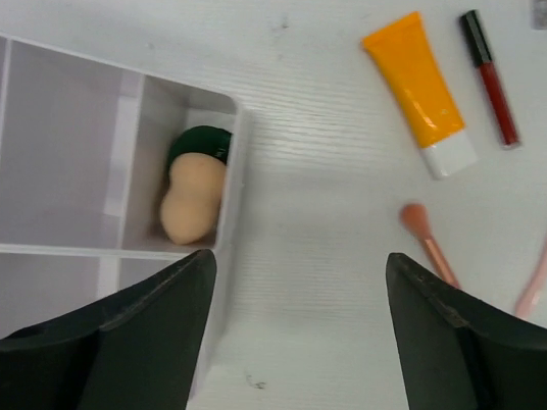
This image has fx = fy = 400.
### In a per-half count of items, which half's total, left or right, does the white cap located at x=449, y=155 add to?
Right

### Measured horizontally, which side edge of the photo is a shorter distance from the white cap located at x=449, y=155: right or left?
Right

